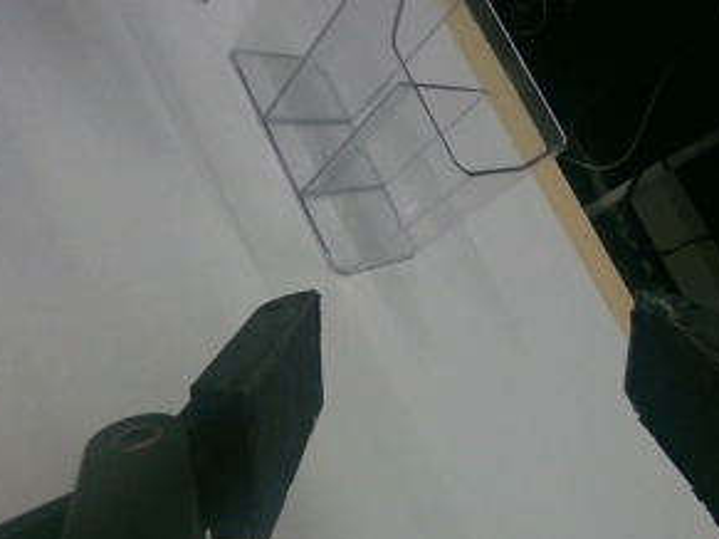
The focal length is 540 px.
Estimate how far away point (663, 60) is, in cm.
149.4
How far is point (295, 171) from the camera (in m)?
0.245
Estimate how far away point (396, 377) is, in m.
0.245
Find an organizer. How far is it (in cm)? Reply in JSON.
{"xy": [406, 132], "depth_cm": 19.8}
